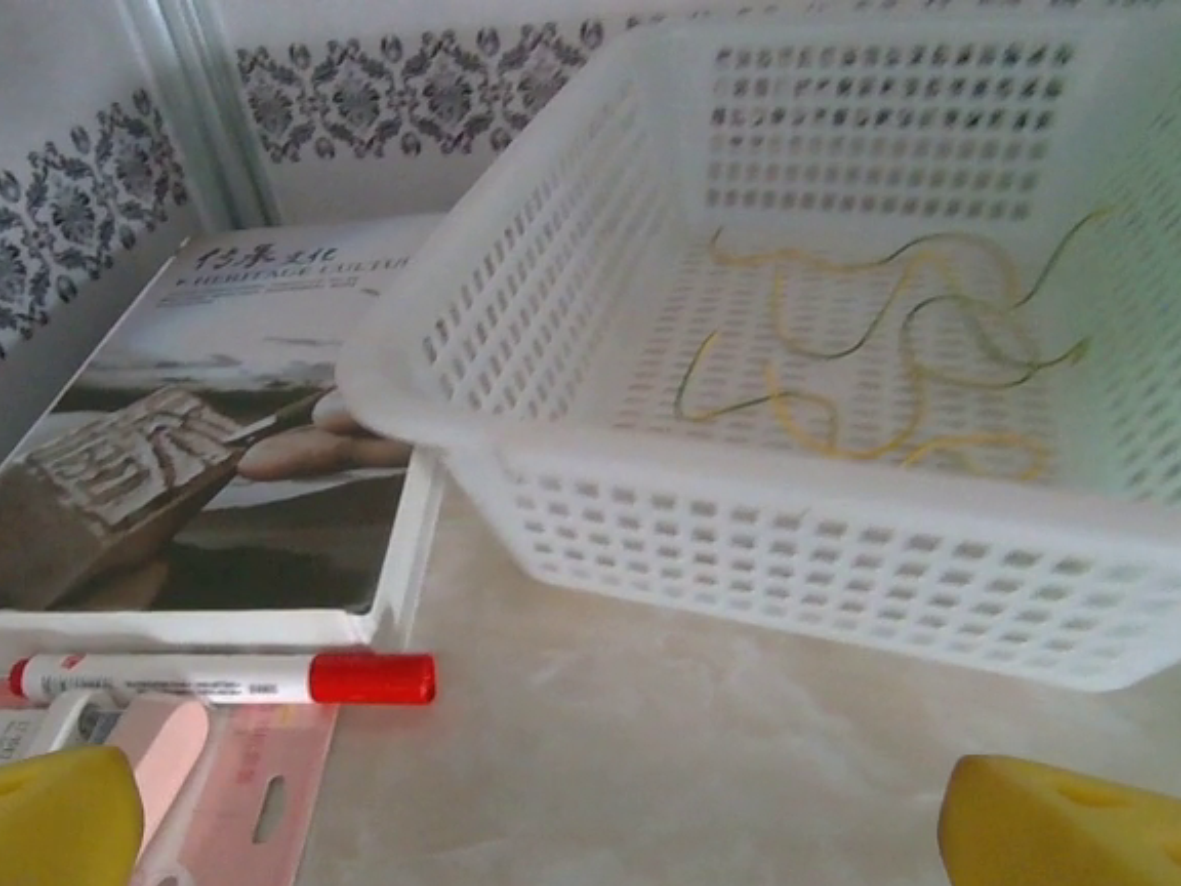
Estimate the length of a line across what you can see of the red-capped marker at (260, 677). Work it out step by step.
True size ≈ 14.4 cm
Endpoints: (9, 677), (435, 677)
Size in pixels = 435 - 9 = 426 px
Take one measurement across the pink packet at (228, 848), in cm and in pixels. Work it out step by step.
True size ≈ 4.1 cm
Endpoints: (158, 830), (295, 867)
Size in pixels = sqrt((295 - 158)^2 + (867 - 830)^2) = 142 px
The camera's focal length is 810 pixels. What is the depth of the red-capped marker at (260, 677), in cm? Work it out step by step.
Depth = focal length * true size / size in pixels = 810 * 14.4 / 426 = 27.4 cm
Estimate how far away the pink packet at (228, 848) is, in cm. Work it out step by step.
Depth = focal length * true size / size in pixels = 810 * 4.1 / 142 = 23.4 cm
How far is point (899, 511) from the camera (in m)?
0.16
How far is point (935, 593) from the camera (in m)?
0.21
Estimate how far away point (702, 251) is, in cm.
44.0
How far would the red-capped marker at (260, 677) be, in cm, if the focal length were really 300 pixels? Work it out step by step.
Depth = focal length * true size / size in pixels = 300 * 14.4 / 426 = 10.1 cm
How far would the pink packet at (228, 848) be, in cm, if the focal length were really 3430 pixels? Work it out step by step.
Depth = focal length * true size / size in pixels = 3430 * 4.1 / 142 = 99.0 cm
